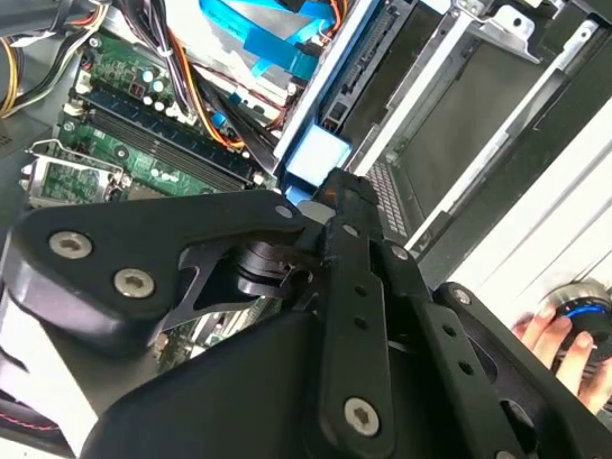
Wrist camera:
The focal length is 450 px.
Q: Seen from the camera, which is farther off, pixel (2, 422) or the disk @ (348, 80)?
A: pixel (2, 422)
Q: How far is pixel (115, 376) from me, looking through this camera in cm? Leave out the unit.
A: 6.9
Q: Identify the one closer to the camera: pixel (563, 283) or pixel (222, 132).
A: pixel (222, 132)
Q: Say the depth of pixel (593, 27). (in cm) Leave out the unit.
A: 16.7
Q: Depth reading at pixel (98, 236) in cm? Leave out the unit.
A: 7.9
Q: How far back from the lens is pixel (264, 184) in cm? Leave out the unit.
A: 36.2
